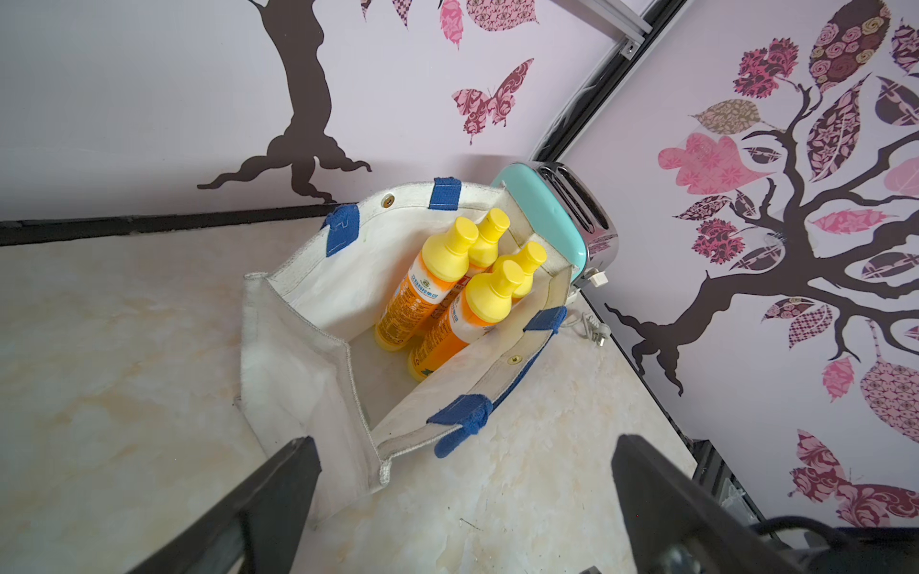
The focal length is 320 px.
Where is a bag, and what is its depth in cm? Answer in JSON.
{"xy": [327, 387], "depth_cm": 21.7}
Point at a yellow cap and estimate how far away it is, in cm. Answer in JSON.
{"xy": [483, 252], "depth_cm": 37.2}
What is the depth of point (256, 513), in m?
0.074
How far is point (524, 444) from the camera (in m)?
0.503
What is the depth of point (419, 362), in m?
0.442
